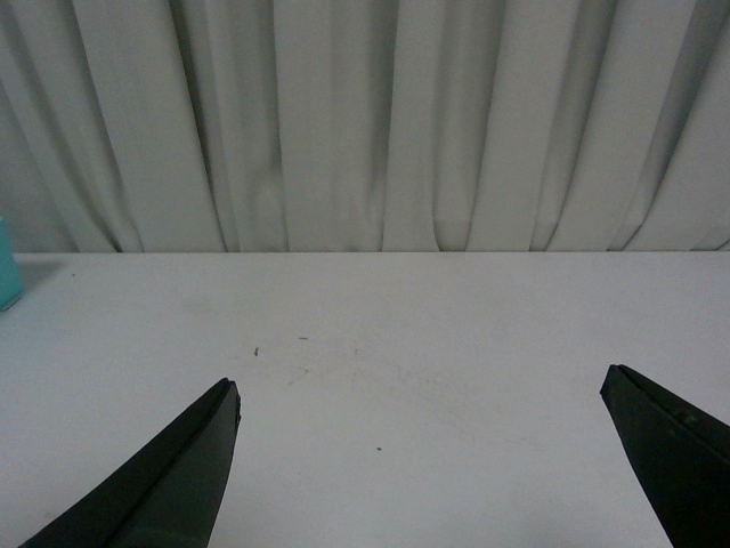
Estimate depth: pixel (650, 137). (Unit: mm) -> 559 millimetres
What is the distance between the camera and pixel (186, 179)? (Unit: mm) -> 593 millimetres
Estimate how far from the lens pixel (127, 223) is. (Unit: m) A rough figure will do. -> 0.64 metres
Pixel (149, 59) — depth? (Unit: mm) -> 506 millimetres
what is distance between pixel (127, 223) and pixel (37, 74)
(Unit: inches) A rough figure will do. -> 8 inches
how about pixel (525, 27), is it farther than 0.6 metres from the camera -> nope
